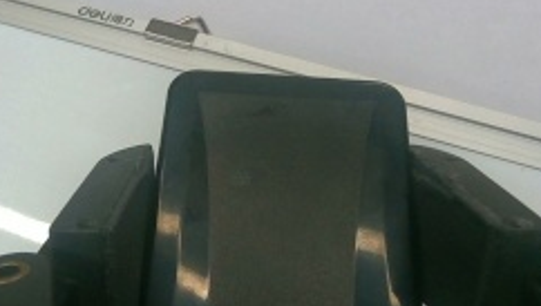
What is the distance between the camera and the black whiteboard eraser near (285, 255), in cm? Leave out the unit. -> 8.1
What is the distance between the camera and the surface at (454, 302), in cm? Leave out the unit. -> 8.0
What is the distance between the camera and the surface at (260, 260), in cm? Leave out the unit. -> 8.1
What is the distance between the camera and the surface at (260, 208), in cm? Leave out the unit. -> 8.5
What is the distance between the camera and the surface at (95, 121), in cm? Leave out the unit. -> 16.0
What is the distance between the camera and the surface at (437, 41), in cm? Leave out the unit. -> 19.7
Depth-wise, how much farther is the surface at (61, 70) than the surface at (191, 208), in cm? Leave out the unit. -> 8.4
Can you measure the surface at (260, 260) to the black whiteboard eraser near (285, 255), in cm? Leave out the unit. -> 0.4
